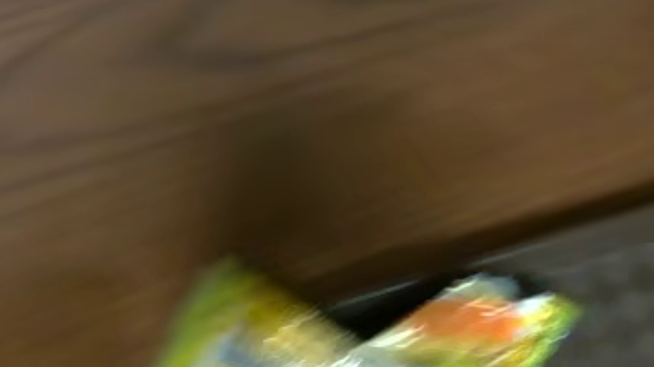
Q1. which one closer to camera, the surface at <2, 2> or the surface at <212, 163>?
A1. surface at <212, 163>

Q2. Please compute the straight-line distance between the surface at <329, 356> and the surface at <84, 353>. (Unit: m) A rough figure will do. Leave out the unit.
A2. 0.12

Q3. How far is it from the surface at <333, 73> over to the surface at <159, 258>, in m? A rough figure will do. Leave out the unit.
A3. 0.12

Q4. How far off is the surface at <212, 163> from the surface at <2, 2>, in m? A rough figure will do. Leave out the unit.
A4. 0.15

